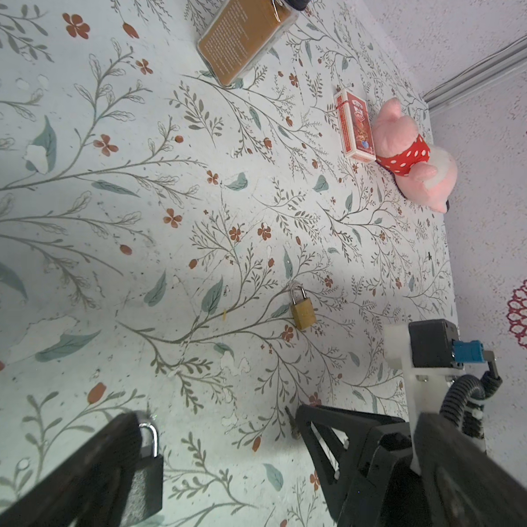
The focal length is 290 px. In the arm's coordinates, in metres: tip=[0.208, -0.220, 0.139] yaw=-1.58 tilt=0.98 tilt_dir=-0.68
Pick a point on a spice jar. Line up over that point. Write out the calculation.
Spice jar: at (246, 28)
Where the gripper would land: (132, 387)
Gap right in the picture: about 0.042 m
Gap up in the picture: about 0.254 m
Picture right, in the arm's axes = (cos(yaw), sin(yaw)) = (cos(-1.58), sin(-1.58)) = (-0.009, -1.000)
Picture up, in the arm's axes = (-sin(yaw), cos(yaw)) = (1.000, -0.009)
Move = gap right * picture right + gap up * picture up = 0.042 * (-0.009, -1.000) + 0.254 * (1.000, -0.009) = (0.254, -0.044) m
New position = tip + move = (0.208, -0.220) + (0.254, -0.044) = (0.462, -0.264) m
Distance to move = sqrt(0.254^2 + (-0.044)^2) = 0.258 m
Lined up already (within 0.02 m)? 0.258 >= 0.02, so no
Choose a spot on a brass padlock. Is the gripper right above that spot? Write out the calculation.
Brass padlock: at (301, 308)
Where the gripper would land: (132, 387)
Gap right in the picture: about 0.150 m
Gap up in the picture: about 0.054 m
Picture right, in the arm's axes = (cos(yaw), sin(yaw)) = (cos(-1.58), sin(-1.58)) = (-0.009, -1.000)
Picture up, in the arm's axes = (-sin(yaw), cos(yaw)) = (1.000, -0.009)
Move = gap right * picture right + gap up * picture up = 0.150 * (-0.009, -1.000) + 0.054 * (1.000, -0.009) = (0.053, -0.150) m
New position = tip + move = (0.208, -0.220) + (0.053, -0.150) = (0.261, -0.370) m
Distance to move = sqrt(0.053^2 + (-0.150)^2) = 0.159 m
Lined up (within 0.02 m)? 0.159 >= 0.02, so no
